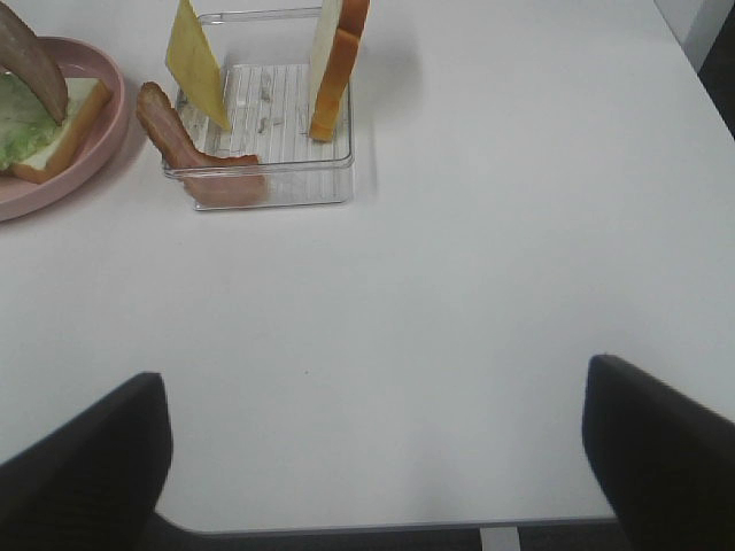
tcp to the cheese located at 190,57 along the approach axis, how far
38.3cm
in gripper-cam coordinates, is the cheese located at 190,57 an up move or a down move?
up
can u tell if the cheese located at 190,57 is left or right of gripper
left
